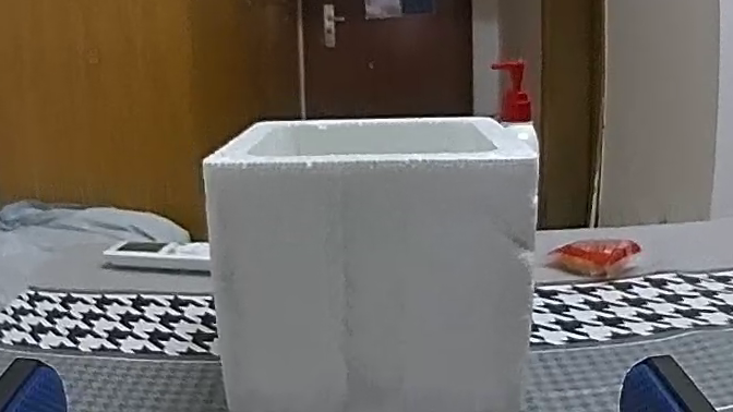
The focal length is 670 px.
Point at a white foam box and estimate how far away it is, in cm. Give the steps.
Position in the image: (369, 251)
Edge pixels: (213, 274), (532, 269)
Span in pixels = √((532 - 213)² + (274 - 269)²) = 319 px
True span ≈ 17.2 cm
Distance = focal length · true span / span in pixels = 670 · 17.2 / 319 = 36.1 cm
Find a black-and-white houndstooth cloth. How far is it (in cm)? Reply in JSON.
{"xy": [568, 314], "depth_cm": 51.7}
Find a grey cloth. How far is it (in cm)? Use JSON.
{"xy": [5, 251], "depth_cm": 140.7}
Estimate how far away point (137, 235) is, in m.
1.48
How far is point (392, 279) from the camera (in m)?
0.35
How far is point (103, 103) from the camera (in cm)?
157.9
